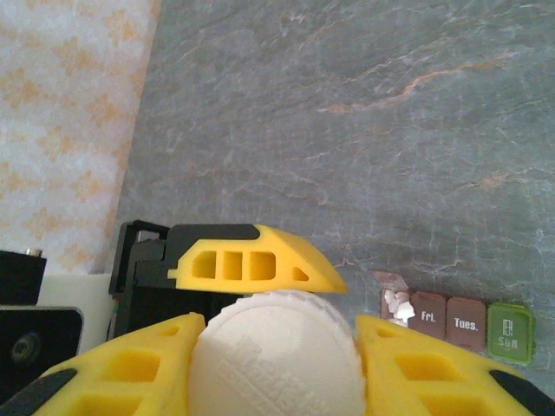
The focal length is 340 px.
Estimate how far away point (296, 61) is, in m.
0.397
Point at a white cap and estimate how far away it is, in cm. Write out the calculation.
Location: (278, 354)
Edges: (192, 353), (356, 353)
Size in the image = 356 - 192 = 164 px
Real size ~ 3.8 cm
Depth = focal length * real size / size in the image = 340 * 3.8 / 164 = 7.9 cm
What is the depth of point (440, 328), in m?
0.278
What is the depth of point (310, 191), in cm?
38.1
